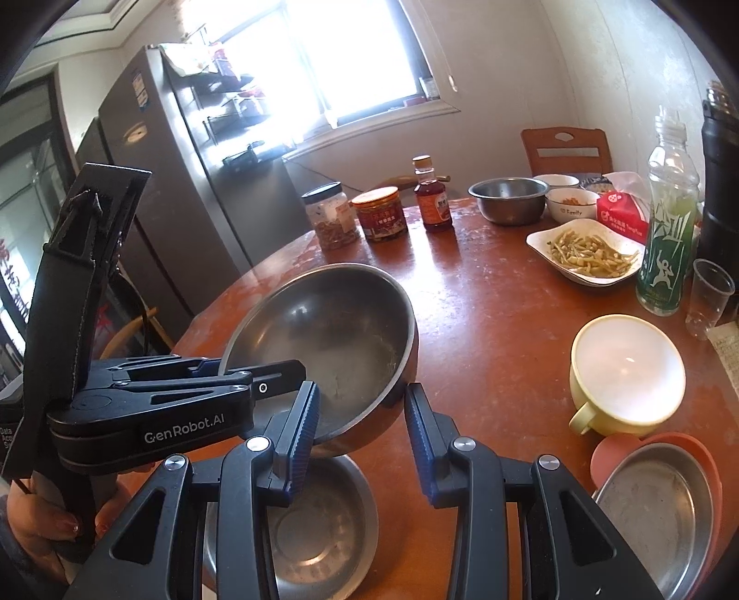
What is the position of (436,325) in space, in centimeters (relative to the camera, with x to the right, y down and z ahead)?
(8.3, 1.1, 32.4)

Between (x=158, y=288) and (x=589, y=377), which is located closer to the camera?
(x=589, y=377)

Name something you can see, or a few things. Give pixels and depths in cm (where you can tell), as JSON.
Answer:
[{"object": "cream mug-bowl", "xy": [628, 369]}, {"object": "orange dish", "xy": [714, 488]}, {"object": "large steel bowl", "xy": [333, 333], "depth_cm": 18.4}, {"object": "plastic cup", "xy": [711, 286]}, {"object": "shallower steel bowl", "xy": [314, 522], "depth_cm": 17.9}]

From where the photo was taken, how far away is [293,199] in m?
1.359

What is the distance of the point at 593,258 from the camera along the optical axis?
11.44 inches

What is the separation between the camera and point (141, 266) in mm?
1122

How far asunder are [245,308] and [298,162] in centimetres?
111.3

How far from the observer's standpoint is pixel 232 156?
2.970 feet

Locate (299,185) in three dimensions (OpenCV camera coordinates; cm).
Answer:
(-34.6, -69.6, 138.3)

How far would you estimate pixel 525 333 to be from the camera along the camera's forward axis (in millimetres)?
267

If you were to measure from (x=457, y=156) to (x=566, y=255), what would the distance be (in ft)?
3.534

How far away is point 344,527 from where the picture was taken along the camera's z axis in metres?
0.169

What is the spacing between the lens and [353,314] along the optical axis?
181mm

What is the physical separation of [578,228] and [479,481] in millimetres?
457

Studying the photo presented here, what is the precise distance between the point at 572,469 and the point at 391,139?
1400mm

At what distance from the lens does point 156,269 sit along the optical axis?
1104 millimetres

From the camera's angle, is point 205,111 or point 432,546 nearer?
point 432,546

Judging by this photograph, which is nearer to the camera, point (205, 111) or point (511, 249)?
point (511, 249)
